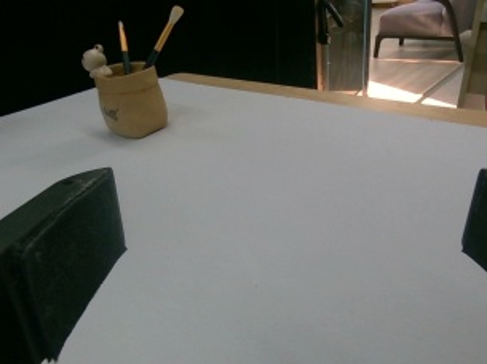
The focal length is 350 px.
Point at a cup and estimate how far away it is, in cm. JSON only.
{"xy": [131, 102], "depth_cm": 40.5}
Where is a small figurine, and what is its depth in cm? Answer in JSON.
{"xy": [95, 59], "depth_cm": 40.2}
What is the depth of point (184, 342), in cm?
18.0
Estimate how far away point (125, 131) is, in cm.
42.3
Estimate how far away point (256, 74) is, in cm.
162.4
